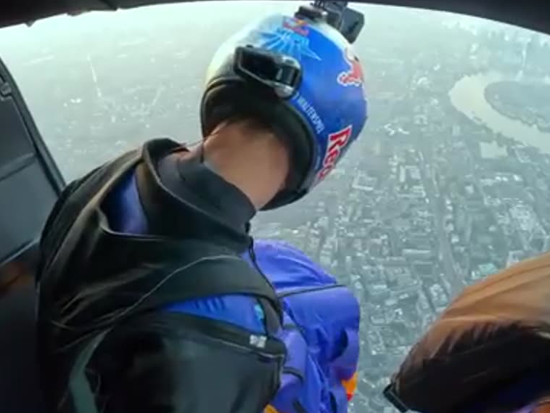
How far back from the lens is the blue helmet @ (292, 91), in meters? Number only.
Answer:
1.926
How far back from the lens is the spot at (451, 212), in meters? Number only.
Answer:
2.455
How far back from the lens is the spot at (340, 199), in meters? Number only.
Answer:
2.620
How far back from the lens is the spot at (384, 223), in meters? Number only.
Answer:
2.540
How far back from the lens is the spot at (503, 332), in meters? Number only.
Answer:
1.482
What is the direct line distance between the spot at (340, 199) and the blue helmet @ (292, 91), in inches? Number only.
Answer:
27.9
